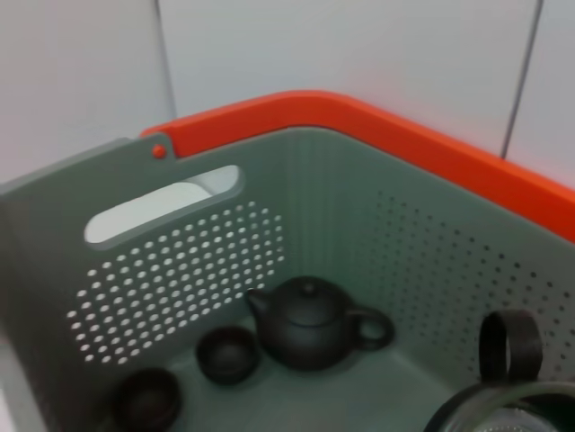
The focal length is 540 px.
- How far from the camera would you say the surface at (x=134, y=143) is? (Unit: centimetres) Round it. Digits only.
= 34
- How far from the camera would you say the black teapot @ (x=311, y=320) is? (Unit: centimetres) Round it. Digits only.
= 41
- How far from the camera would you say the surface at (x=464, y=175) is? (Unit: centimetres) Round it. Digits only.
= 32
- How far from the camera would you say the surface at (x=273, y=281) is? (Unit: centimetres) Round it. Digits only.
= 46
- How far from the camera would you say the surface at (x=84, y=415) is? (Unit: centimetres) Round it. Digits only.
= 38
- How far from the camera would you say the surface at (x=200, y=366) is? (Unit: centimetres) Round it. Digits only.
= 41
